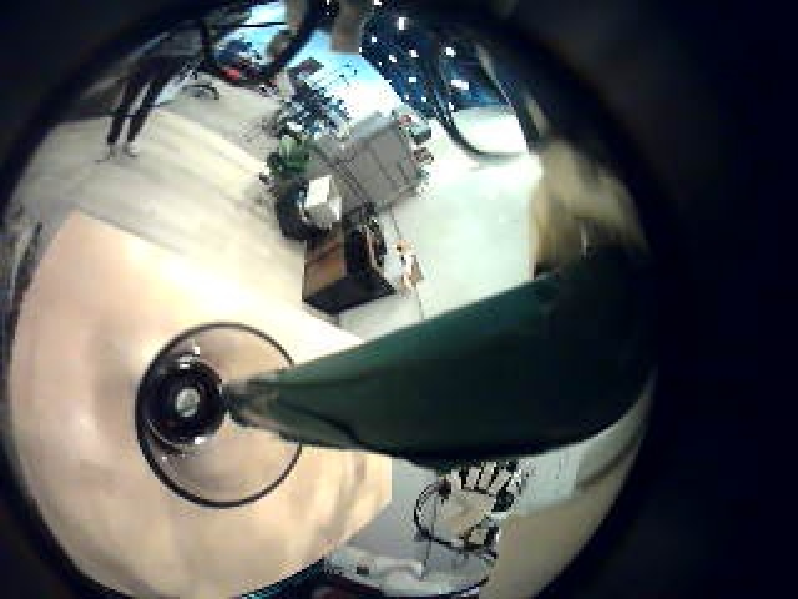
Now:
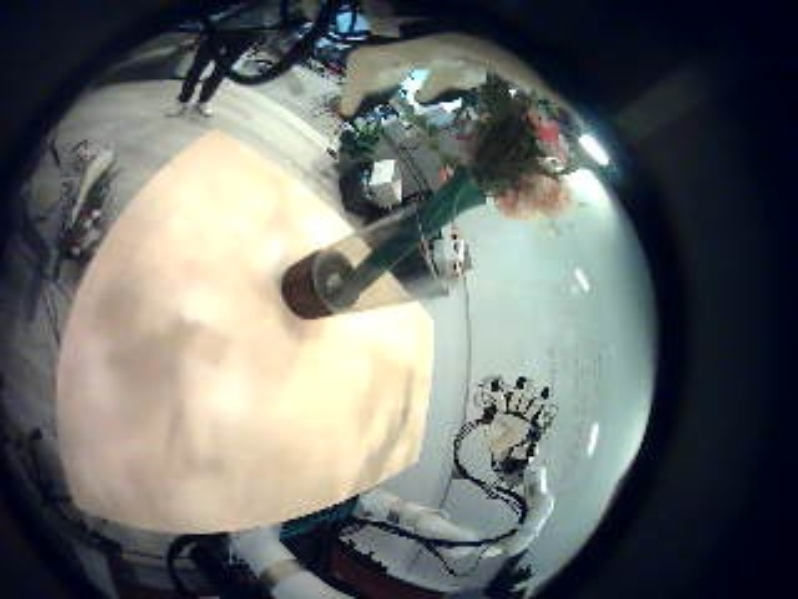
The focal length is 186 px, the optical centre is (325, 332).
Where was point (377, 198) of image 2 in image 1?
[315, 219]
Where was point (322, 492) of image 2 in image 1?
[269, 571]
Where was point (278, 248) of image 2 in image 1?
[133, 354]
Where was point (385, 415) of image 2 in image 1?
[329, 485]
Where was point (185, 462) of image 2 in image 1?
out of view
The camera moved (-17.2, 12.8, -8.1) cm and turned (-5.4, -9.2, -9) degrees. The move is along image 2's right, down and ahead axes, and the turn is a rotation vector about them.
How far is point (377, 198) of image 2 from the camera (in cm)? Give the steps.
In image 1: (315, 219)
Lens distortion: too large to triangulate
Depth ≈ 149.9 cm
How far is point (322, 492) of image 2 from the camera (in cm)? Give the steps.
In image 1: (269, 571)
Lens distortion: too large to triangulate
Depth ≈ 36.0 cm
